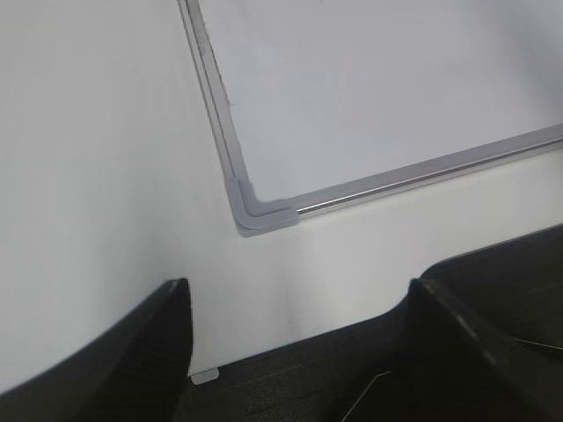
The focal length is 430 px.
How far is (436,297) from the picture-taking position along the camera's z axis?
102 mm

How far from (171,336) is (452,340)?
6.2cm

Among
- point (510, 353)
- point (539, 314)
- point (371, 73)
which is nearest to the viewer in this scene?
point (510, 353)

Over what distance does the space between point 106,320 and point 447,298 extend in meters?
0.284

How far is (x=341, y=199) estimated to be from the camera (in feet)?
1.128

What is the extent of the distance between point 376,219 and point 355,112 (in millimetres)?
96

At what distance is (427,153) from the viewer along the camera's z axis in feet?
1.165

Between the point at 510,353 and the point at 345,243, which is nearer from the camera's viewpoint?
the point at 510,353

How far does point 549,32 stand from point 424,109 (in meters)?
0.143

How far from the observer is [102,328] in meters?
0.319

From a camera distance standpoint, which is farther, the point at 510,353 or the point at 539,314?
the point at 539,314

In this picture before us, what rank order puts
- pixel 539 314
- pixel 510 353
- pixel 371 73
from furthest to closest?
pixel 371 73 > pixel 539 314 > pixel 510 353

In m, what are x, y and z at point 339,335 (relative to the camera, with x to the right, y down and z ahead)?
(0.043, 0.103, 0.323)

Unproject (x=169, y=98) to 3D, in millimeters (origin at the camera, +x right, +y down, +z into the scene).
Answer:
(-100, -88, 386)

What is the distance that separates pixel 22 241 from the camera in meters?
0.344

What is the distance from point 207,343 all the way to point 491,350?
0.858 ft

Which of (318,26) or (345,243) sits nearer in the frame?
(345,243)

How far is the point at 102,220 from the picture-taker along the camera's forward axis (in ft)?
1.144

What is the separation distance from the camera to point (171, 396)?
0.103 meters

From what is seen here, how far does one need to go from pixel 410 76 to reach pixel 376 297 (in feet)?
0.638

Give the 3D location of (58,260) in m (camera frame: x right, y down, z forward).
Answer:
(-0.173, 0.050, 0.338)

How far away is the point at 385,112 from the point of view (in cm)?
37.0

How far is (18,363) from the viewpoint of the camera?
31.2 cm
